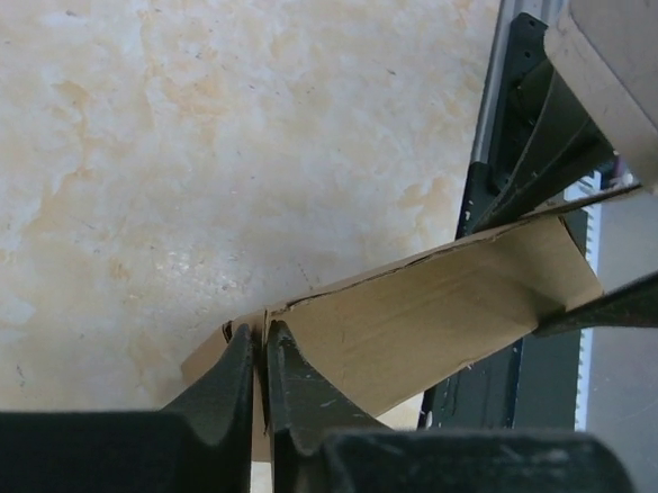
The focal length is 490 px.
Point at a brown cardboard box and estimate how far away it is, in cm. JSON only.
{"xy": [394, 326], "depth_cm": 18.1}
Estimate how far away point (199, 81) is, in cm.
32.3
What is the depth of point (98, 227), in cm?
27.6
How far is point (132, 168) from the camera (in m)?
0.292
